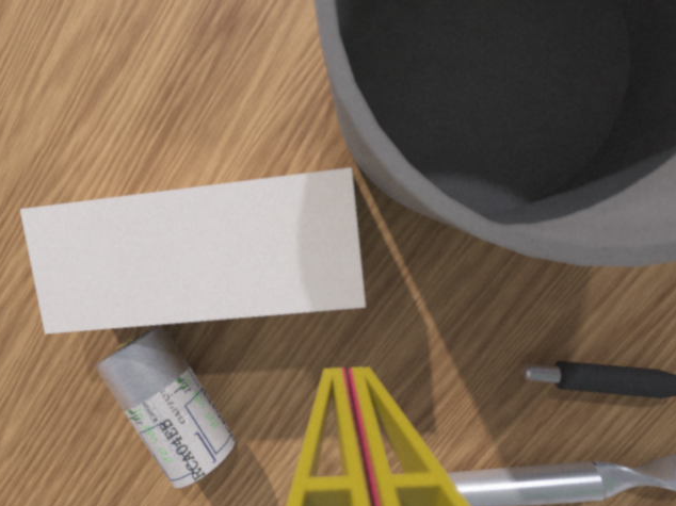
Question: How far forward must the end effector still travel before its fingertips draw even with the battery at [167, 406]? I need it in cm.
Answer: roughly 3.5 centimeters

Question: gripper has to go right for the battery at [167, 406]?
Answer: no

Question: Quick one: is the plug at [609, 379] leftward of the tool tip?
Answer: no

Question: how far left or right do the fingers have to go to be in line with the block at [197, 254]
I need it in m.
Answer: 0.038 meters to the left

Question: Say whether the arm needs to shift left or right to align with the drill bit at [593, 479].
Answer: right

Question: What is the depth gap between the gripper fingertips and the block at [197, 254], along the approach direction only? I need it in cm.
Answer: roughly 4.1 centimeters

